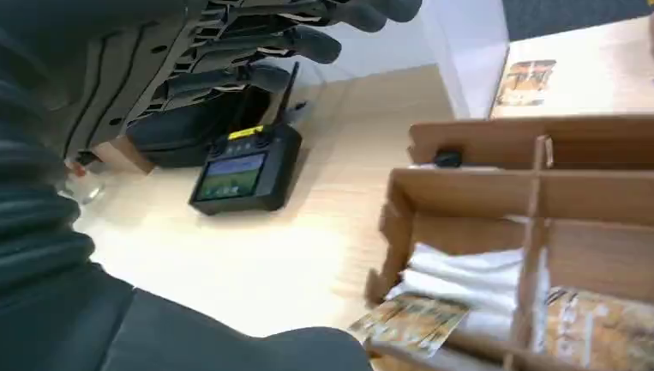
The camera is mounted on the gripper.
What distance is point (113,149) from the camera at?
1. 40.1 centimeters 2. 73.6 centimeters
2
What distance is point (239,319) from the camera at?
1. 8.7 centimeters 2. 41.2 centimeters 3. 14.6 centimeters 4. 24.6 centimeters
2
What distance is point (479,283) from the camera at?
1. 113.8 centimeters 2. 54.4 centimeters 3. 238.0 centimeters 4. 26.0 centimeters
4
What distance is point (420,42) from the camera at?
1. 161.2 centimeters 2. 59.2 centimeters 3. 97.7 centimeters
2
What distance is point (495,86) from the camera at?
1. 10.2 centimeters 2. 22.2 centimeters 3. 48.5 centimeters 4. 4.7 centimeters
3
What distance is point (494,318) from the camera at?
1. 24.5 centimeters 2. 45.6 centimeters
1
